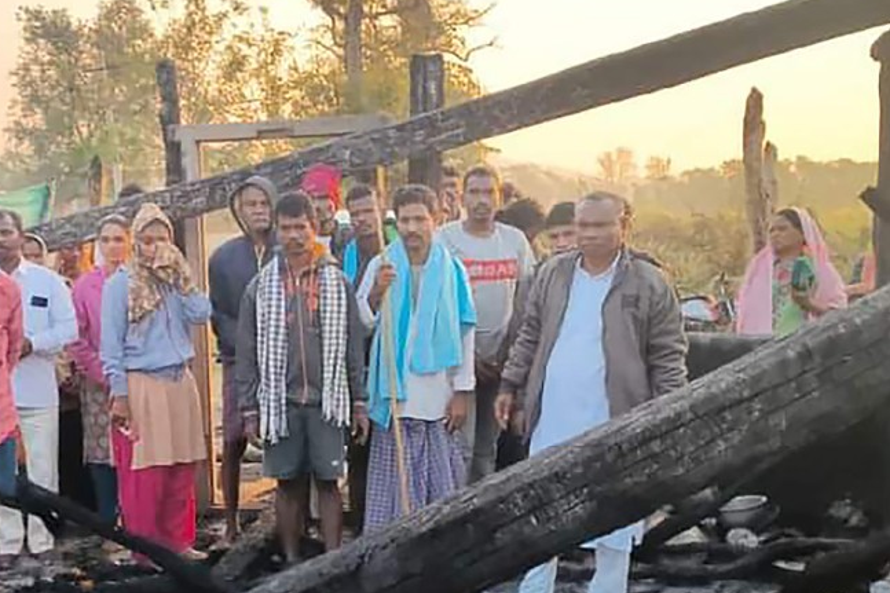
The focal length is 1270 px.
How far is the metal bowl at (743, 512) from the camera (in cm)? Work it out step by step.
Edge pixels: (718, 512), (775, 511)
True size ≈ 32.7 cm
Apparent size = √((775 - 718)² + (512 - 511)²) = 57 px
Distance from the camera = focal length × true size / apparent size = 1270 × 32.7 / 57 = 728.6 cm
